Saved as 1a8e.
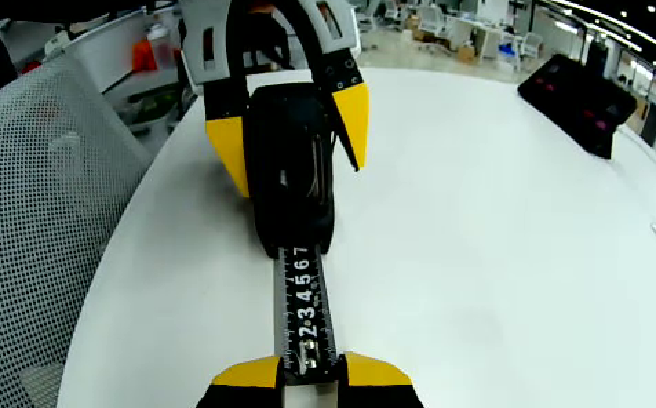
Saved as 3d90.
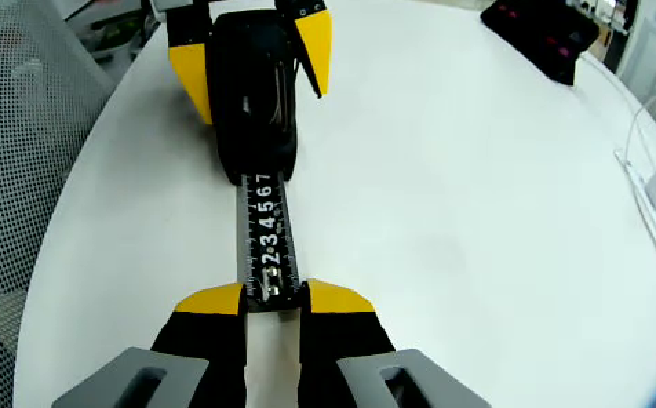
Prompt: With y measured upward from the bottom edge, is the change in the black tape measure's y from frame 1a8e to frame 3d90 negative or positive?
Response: Positive

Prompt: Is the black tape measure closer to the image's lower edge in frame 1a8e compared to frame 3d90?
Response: Yes

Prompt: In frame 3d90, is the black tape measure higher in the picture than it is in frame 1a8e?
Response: Yes

